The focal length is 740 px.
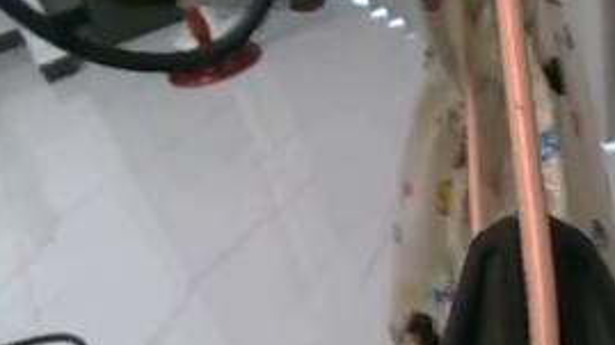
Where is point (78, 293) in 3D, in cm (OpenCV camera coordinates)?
(-61.9, 34.4, 219.3)

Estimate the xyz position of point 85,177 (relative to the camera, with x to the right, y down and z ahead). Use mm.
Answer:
(-740, 27, 2761)

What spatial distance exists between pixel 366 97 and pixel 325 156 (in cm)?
35.1

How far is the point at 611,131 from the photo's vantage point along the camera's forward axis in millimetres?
1959

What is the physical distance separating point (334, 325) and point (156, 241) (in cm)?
74.5

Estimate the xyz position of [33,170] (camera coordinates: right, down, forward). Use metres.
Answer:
(-0.965, 0.005, 2.939)

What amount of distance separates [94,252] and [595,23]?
5.170ft

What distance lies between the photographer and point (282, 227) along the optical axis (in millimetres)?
2157

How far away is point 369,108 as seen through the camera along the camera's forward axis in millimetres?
2572

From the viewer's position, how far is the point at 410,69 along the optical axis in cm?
269.5

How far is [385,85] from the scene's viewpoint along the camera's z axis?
8.737 ft

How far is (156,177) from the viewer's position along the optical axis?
2.611 metres

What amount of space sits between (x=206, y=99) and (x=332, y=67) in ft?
1.616

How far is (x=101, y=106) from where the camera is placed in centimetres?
323.3

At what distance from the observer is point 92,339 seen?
1998 millimetres

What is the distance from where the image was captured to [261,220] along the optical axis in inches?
87.42

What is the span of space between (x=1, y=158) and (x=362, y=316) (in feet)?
6.148

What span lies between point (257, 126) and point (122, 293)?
819mm
